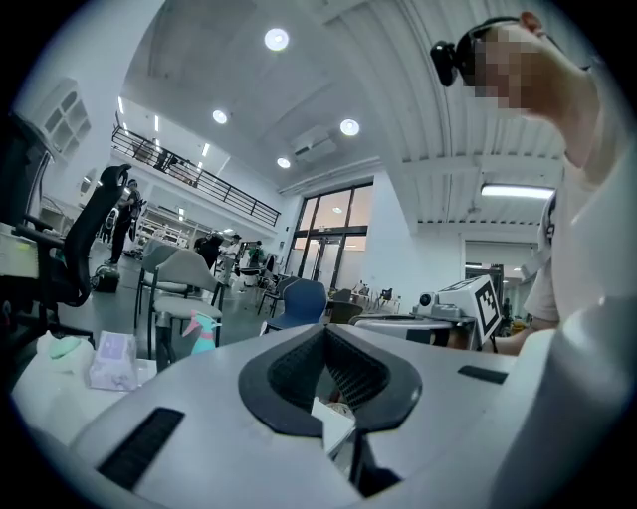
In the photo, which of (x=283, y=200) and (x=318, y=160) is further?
(x=283, y=200)

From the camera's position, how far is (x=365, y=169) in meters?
4.55

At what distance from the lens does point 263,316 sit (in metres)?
2.40

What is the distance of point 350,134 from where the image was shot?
370.8 cm

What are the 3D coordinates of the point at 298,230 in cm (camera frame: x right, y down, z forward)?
(-103.0, -96.4, 632.9)

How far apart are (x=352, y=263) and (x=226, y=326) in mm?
3542

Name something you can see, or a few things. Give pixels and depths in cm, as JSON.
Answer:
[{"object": "bottle", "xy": [203, 332], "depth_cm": 29.0}]

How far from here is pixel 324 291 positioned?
1451 mm

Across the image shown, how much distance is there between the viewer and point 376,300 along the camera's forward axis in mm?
2679

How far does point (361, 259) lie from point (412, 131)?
337.5 centimetres

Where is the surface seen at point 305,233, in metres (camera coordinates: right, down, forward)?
(-0.689, -0.787, 5.981)

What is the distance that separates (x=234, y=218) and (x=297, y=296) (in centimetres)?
522.7

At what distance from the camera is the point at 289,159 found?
216.05 inches

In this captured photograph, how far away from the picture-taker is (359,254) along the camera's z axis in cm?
434.2

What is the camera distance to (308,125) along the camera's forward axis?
3.99 metres

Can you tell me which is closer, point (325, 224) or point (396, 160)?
point (396, 160)

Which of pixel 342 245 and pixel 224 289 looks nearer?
pixel 224 289

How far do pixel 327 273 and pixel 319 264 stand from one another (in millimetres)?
486
